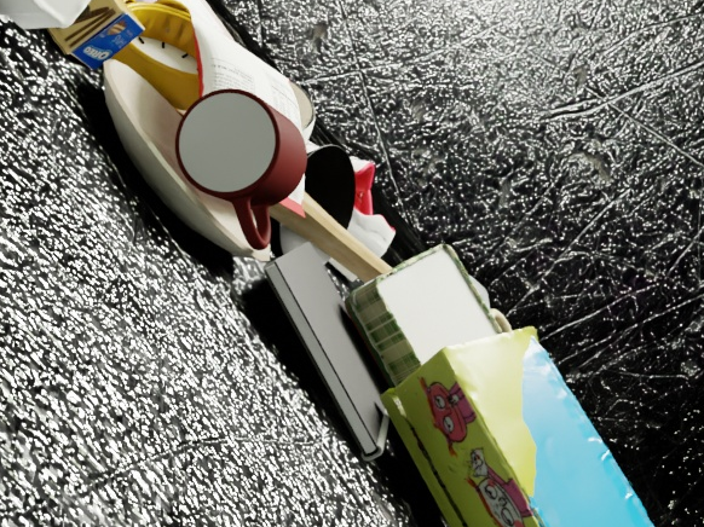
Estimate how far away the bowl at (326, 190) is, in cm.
105.4
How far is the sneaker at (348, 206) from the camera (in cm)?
133.0
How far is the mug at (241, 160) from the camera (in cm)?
76.5
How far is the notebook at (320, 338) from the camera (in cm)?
85.5
